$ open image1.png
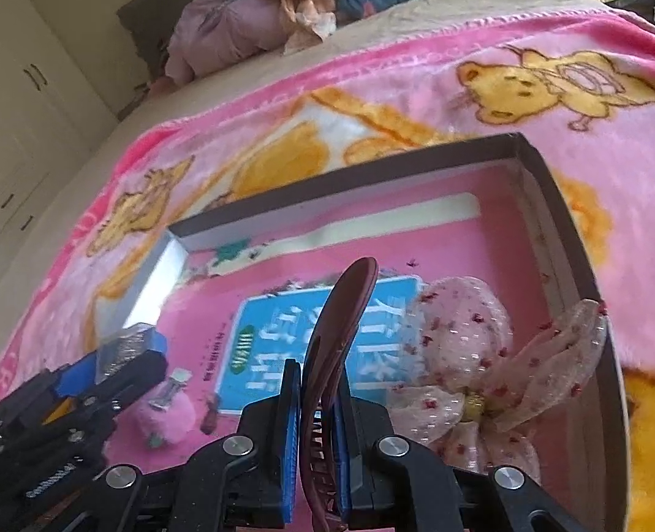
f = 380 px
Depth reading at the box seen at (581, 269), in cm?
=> 13.6
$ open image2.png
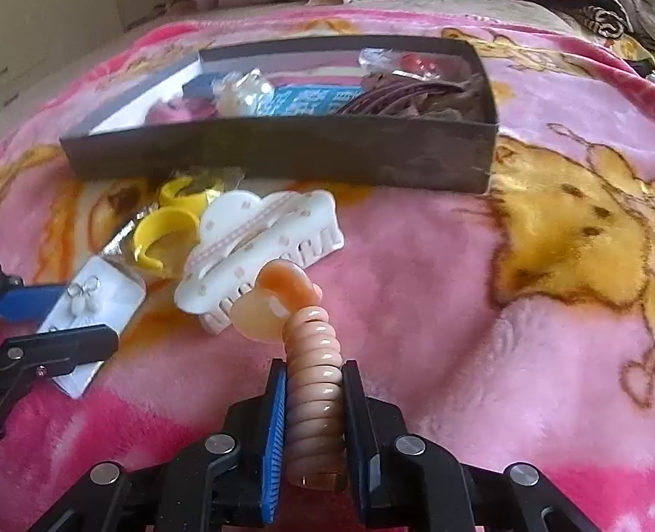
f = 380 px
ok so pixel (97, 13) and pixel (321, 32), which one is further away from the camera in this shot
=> pixel (97, 13)
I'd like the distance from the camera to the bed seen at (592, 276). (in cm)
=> 12.6
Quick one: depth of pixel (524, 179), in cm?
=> 19.3
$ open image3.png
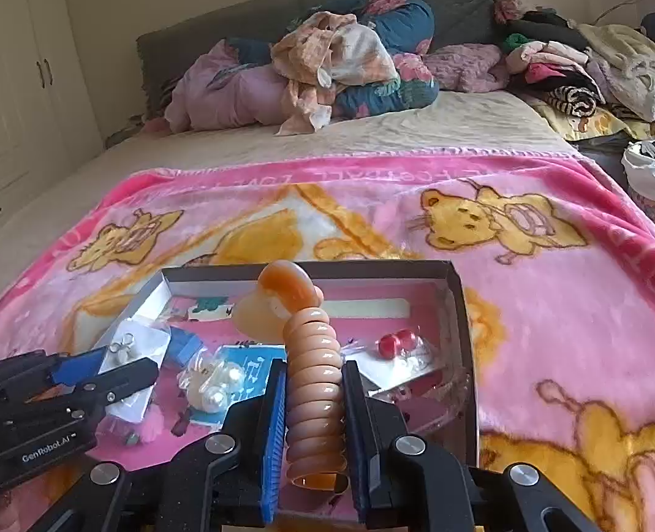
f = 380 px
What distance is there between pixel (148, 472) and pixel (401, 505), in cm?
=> 5.6
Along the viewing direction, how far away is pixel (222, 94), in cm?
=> 127.6
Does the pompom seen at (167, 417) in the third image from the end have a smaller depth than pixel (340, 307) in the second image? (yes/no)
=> no
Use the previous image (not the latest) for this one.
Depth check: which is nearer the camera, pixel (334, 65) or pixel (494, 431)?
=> pixel (494, 431)
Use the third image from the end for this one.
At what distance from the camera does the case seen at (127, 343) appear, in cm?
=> 19.1
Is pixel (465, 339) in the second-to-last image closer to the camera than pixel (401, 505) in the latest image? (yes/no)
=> no
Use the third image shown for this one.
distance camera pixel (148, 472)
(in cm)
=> 6.9
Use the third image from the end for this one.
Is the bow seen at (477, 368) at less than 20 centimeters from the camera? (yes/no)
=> yes
